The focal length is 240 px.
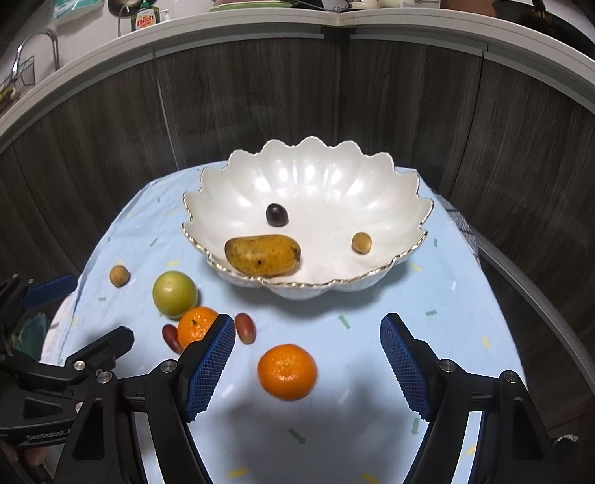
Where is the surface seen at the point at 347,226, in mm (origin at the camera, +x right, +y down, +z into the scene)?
(63, -20, 302)

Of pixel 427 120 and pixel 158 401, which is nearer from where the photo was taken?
pixel 158 401

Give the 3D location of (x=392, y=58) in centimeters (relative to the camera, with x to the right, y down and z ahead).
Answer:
(18.8, -38.0, 36.5)

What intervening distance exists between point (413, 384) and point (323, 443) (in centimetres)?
11.9

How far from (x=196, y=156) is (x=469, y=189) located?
573 millimetres

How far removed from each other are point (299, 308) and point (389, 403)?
4.80 inches

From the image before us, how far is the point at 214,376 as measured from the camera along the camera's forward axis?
0.085 meters

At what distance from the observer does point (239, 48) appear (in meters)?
0.386

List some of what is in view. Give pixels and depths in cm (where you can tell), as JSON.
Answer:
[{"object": "white scalloped bowl", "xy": [402, 201], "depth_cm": 28.1}, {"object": "dark grape", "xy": [277, 215], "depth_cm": 29.3}, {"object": "small brown fruit", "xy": [362, 243], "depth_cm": 25.7}, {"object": "counter", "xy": [264, 20]}, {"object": "green apple", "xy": [175, 294], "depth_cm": 20.1}, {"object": "mango", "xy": [262, 254], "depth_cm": 21.9}]

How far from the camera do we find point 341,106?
579 mm

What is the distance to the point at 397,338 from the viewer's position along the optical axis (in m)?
0.090

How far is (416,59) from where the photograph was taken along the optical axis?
32.0cm

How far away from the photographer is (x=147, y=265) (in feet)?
0.888

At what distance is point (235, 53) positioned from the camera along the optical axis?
1.280 feet

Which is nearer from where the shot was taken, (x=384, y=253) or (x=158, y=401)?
(x=158, y=401)

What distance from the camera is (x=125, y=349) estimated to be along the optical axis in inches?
4.47

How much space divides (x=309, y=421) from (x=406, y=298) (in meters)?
0.150

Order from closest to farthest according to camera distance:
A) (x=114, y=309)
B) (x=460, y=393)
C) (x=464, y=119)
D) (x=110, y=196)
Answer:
(x=460, y=393)
(x=114, y=309)
(x=464, y=119)
(x=110, y=196)
